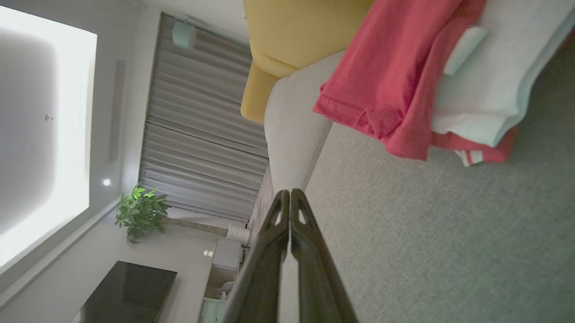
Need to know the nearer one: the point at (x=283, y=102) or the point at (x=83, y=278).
point at (x=283, y=102)
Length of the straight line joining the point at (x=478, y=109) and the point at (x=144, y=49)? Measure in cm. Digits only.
393
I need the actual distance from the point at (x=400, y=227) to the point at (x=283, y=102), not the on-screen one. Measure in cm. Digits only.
115
